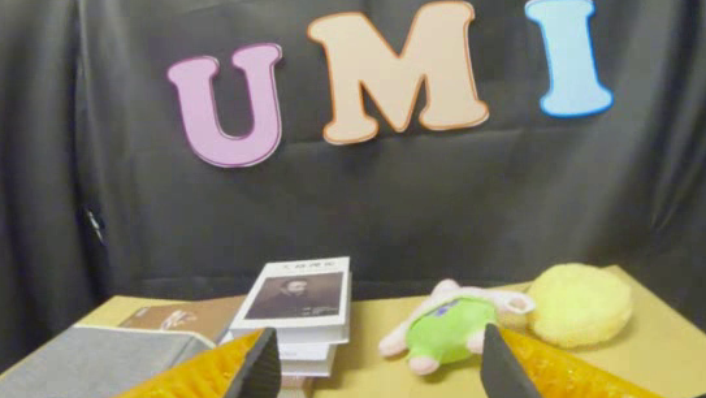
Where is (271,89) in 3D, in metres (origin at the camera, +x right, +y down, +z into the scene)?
(-0.200, -0.298, 0.980)

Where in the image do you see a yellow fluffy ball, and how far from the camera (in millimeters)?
[580, 305], 535 millimeters

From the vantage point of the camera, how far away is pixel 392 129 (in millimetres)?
963

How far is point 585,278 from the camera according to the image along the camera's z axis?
57.2cm

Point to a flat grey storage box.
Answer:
(94, 372)

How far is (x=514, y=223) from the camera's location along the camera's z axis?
95.6 centimetres

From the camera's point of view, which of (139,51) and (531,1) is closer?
(531,1)

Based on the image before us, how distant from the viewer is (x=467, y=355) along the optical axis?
0.562 meters

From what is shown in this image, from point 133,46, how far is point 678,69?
1394mm

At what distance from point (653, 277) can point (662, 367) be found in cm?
53.9

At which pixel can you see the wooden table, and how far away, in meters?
(692, 360), 0.420 meters

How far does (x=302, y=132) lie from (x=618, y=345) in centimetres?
82.9

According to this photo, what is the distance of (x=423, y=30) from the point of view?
0.895m

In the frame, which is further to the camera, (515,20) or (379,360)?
(515,20)

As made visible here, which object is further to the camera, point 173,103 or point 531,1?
point 173,103

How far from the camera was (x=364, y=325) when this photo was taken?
782mm

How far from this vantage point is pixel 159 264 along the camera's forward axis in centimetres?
111.7

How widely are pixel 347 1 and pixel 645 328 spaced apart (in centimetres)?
98.8

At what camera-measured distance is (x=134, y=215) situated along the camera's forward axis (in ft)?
3.593

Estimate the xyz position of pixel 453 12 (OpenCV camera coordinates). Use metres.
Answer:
(0.225, -0.491, 0.874)

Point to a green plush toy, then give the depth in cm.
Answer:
[451, 324], 55.9 cm
